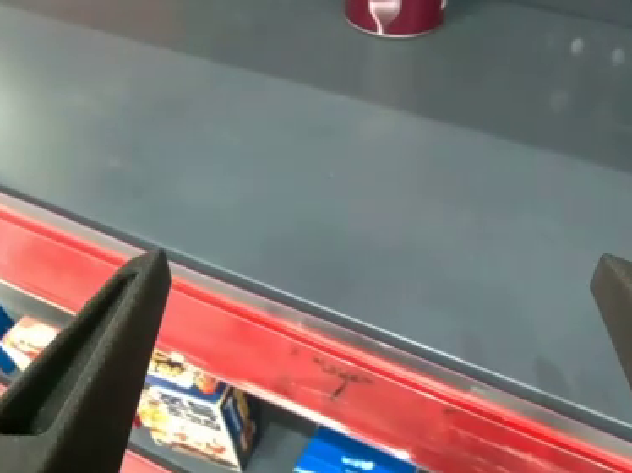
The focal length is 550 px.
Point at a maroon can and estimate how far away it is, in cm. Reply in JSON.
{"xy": [391, 9], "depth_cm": 40.4}
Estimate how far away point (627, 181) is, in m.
0.303
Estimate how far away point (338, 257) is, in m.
0.265
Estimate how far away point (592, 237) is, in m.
0.278
